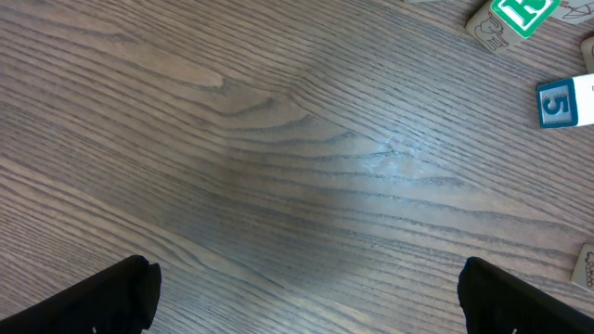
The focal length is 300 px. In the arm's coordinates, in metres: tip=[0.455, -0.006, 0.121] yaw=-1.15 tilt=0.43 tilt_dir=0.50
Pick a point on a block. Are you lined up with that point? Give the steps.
Block: at (566, 96)
Spot straight below the gripper: (302, 209)
Gap right in the picture ≈ 0.162 m
Gap up in the picture ≈ 0.078 m
Picture right, in the arm's axes = (cos(yaw), sin(yaw)) = (cos(-1.15), sin(-1.15)) = (0.408, -0.913)
Picture up, in the arm's axes = (-sin(yaw), cos(yaw)) = (0.913, 0.408)
Move = gap right × picture right + gap up × picture up = 0.162 × (0.408, -0.913) + 0.078 × (0.913, 0.408) = (0.137, -0.116) m
Goal = tip + move = (0.455, -0.006) + (0.137, -0.116) = (0.592, -0.122) m
Length of the move = √(0.137² + (-0.116)²) = 0.180 m
Lined up (within 0.02 m)? 0.180 ≥ 0.02, so no
